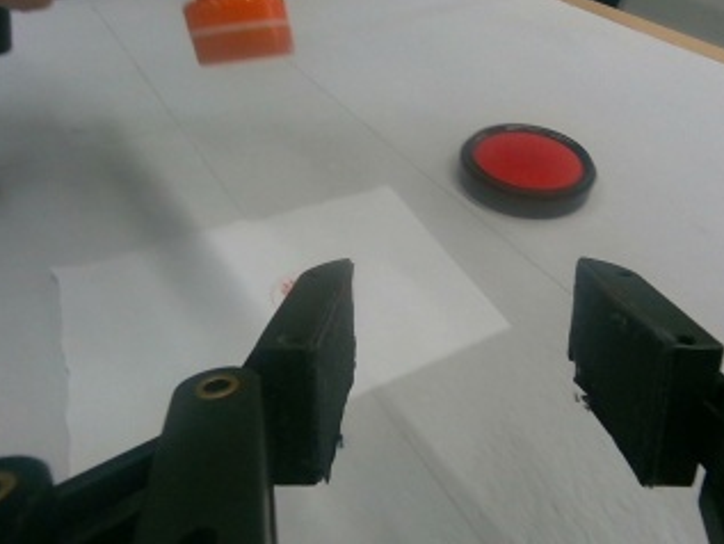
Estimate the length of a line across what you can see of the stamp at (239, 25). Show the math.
True span ≈ 2.5 cm
Opposite edges: (190, 32), (288, 19)
Span in pixels = √((288 − 190)² + (32 − 19)²) = 99 px
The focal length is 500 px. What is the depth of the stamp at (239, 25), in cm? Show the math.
Distance from the camera = focal length × true span / span in pixels = 500 × 2.5 / 99 = 12.6 cm
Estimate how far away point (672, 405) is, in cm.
7.1
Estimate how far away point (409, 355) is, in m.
0.178
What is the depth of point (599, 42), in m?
0.409
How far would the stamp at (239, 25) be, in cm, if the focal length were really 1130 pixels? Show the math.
Distance from the camera = focal length × true span / span in pixels = 1130 × 2.5 / 99 = 28.5 cm
